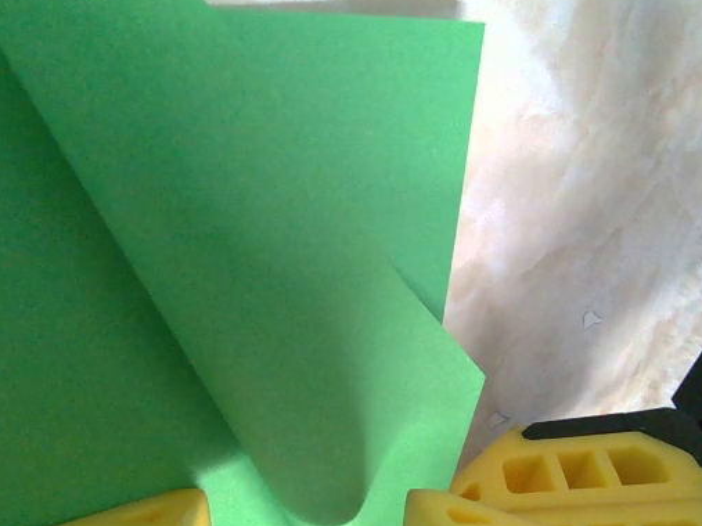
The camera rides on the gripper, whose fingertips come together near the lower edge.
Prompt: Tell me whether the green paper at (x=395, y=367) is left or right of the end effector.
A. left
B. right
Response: B

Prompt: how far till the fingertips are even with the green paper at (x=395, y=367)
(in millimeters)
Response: 18 millimeters

